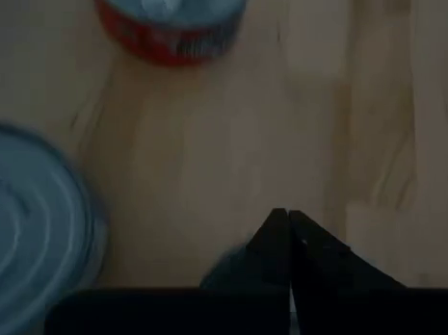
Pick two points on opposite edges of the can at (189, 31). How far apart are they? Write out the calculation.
Physical span ≈ 6.9 cm
Edge pixels: (106, 31), (237, 31)
Span in pixels = 237 - 106 = 131 px
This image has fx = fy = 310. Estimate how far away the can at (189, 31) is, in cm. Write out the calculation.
Depth = focal length · physical span / span in pixels = 310 · 6.9 / 131 = 16.3 cm
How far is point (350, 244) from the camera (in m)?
0.166
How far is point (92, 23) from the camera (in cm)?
17.0
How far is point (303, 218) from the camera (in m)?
0.099
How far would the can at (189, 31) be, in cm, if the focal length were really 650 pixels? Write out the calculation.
Depth = focal length · physical span / span in pixels = 650 · 6.9 / 131 = 34.2 cm
